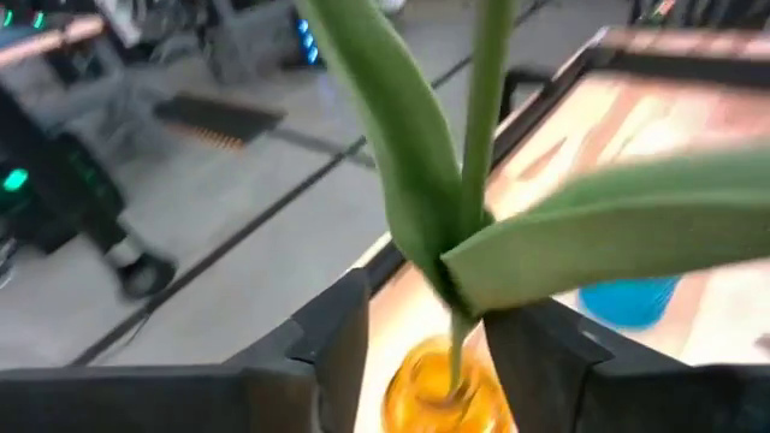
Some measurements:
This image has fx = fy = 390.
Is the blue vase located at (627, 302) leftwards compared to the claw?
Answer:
No
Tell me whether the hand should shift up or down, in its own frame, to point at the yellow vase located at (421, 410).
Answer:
It's down.
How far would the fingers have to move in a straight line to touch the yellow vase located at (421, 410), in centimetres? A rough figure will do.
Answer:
Around 9 cm, I'd say.
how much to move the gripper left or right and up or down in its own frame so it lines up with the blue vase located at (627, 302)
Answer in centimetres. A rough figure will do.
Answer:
It's 16 cm to the right and 10 cm down in the gripper's frame.
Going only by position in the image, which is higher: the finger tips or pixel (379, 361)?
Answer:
In the image, the finger tips appear higher than pixel (379, 361).
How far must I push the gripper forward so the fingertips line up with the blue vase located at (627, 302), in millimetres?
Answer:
146 mm along the approach axis.
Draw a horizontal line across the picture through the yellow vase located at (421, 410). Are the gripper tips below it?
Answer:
No.
